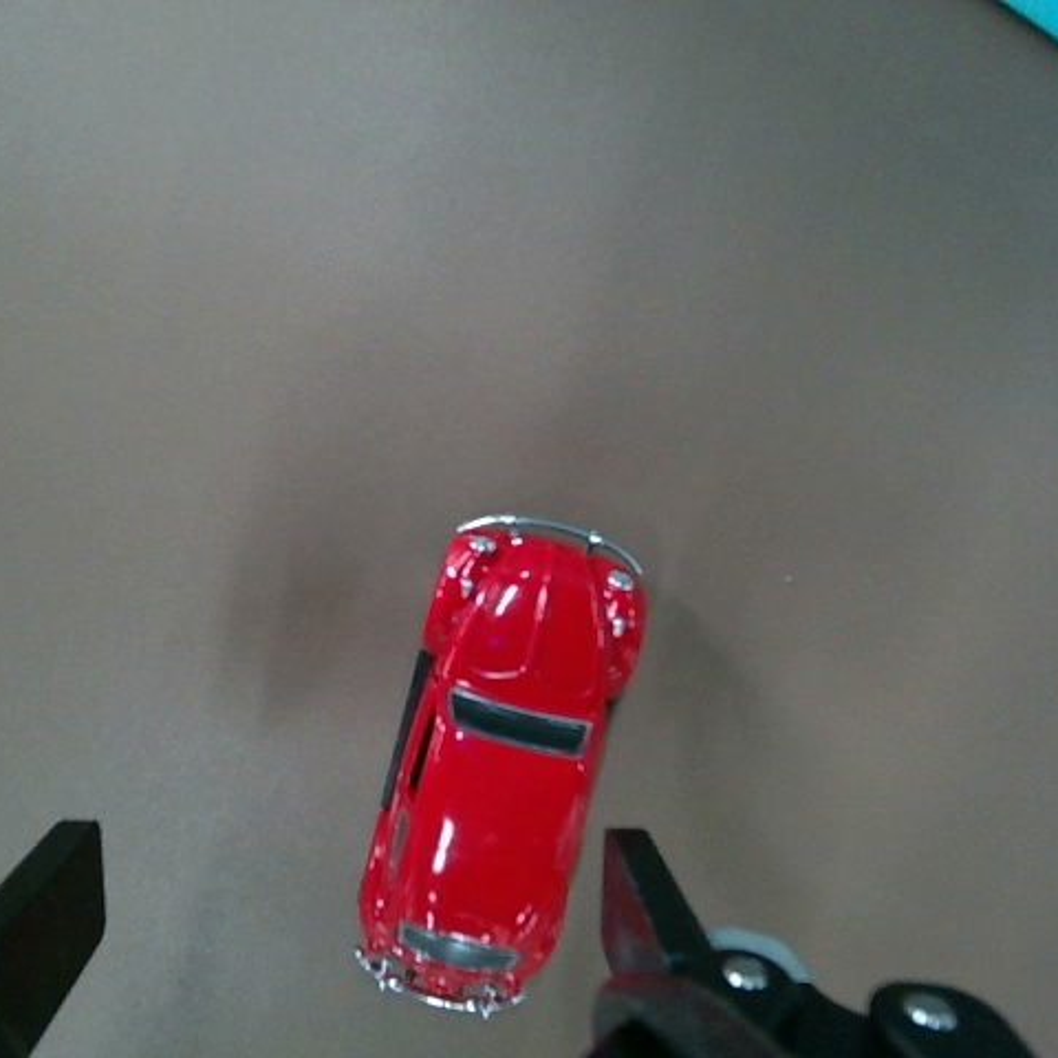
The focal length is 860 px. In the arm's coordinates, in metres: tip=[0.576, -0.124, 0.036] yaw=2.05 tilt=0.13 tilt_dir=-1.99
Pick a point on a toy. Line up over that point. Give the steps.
Toy: pixel (510, 761)
Spot straight below the gripper: (370, 811)
Gap right in the picture ≈ 0.030 m
Gap up in the picture ≈ 0.016 m
Picture right, in the arm's axes = (cos(yaw), sin(yaw)) = (cos(2.05), sin(2.05)) = (-0.461, 0.887)
Picture up, in the arm's axes = (-sin(yaw), cos(yaw)) = (-0.887, -0.461)
Move = gap right × picture right + gap up × picture up = 0.030 × (-0.461, 0.887) + 0.016 × (-0.887, -0.461) = (-0.028, 0.019) m
Goal = tip + move = (0.576, -0.124) + (-0.028, 0.019) = (0.548, -0.105) m
Distance to move = √((-0.028)² + 0.019²) = 0.034 m
Lined up before the move (within 0.02 m)? 0.034 ≥ 0.02, so no
